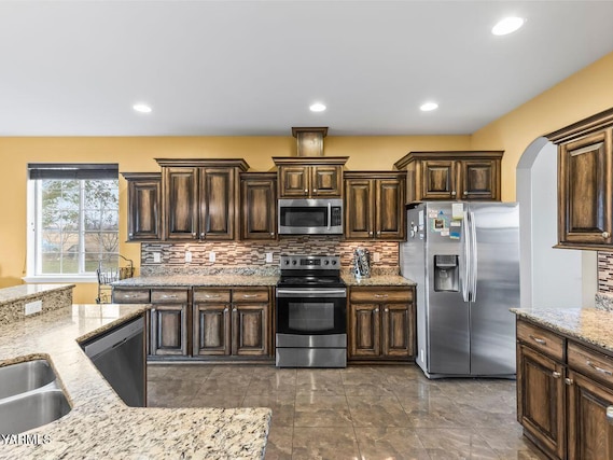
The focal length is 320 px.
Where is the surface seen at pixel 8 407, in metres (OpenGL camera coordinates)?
(-1.08, -0.64, -1.13)

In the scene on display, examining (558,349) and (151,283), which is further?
(151,283)

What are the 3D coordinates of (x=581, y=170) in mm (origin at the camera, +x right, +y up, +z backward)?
(1626, 351, -1907)

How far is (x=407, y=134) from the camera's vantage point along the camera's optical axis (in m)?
4.10

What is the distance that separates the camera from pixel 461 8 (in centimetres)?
182

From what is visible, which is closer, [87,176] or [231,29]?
[231,29]

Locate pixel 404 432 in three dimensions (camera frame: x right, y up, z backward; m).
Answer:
(0.72, -1.48, -2.34)

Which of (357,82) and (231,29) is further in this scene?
(357,82)

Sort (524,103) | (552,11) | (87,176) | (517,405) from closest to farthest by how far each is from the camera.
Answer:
(552,11), (517,405), (524,103), (87,176)

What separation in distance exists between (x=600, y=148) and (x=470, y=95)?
1.44 meters

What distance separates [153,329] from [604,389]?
3683 mm

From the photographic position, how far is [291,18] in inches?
74.6

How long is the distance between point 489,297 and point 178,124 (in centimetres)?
384

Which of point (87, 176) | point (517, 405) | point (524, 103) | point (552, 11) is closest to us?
point (552, 11)

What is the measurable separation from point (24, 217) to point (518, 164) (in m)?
5.88

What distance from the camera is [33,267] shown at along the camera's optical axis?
4.10 meters

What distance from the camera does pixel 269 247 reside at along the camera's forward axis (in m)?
4.09

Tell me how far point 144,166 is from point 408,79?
10.9ft

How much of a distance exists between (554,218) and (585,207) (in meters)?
2.17

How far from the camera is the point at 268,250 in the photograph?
409 cm

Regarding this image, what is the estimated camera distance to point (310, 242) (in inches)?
160

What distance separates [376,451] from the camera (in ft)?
6.99

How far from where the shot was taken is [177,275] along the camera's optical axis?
4001 millimetres
